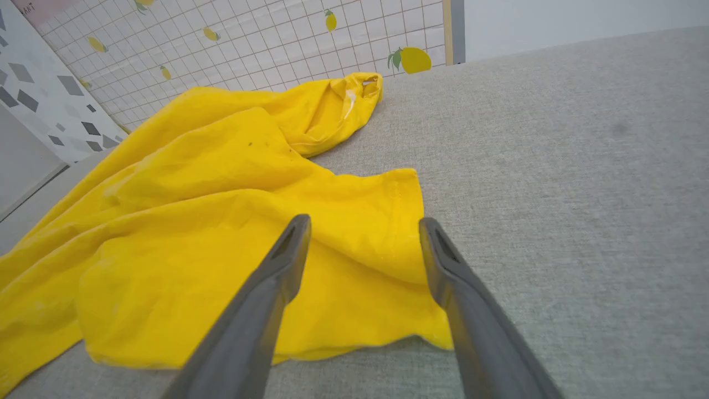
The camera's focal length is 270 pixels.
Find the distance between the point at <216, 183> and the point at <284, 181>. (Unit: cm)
4.9 centimeters

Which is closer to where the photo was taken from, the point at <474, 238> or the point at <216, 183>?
the point at <474, 238>

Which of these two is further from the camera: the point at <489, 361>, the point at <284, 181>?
the point at <284, 181>

